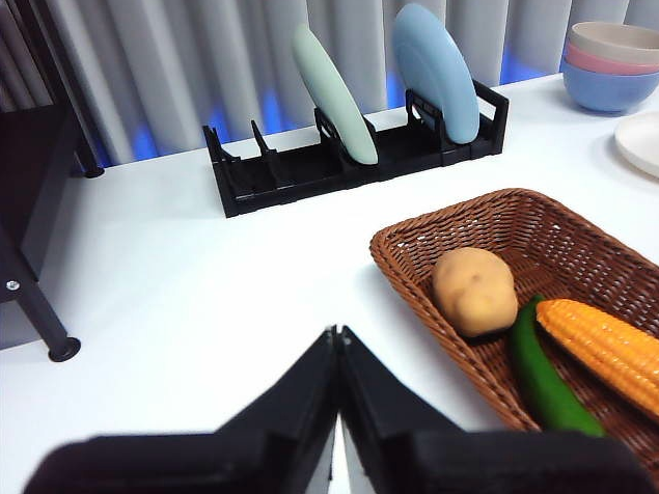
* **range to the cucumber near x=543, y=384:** 0.330m.
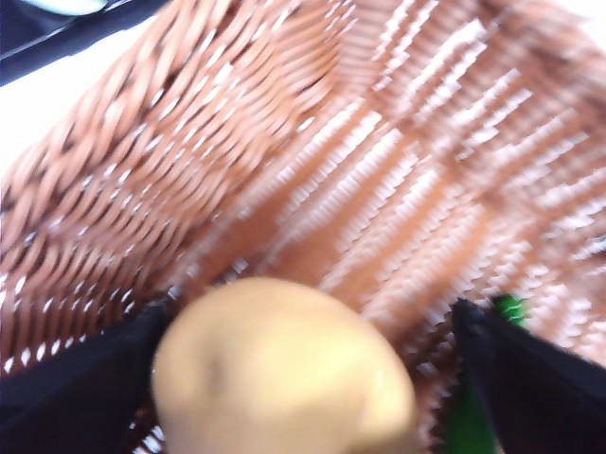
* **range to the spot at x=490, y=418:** 0.113m.
